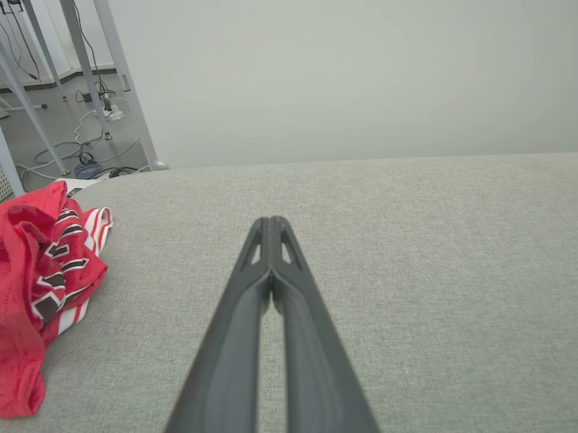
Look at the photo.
Range to the spot at pixel [504, 219], in cm?
Answer:
33.3 cm.
Estimate how far the spot at pixel [157, 20] lies from the spot at pixel [80, 101] in the physical scene. Measure in cm.
Answer:
202.6 cm.
How far is the spot at pixel [21, 377] located from the spot at pixel [347, 64], in cm?
Answer:
65.2 cm.
In this picture, how far from the camera is the spot at pixel [80, 101], in cm?
Answer:
198.7 cm.
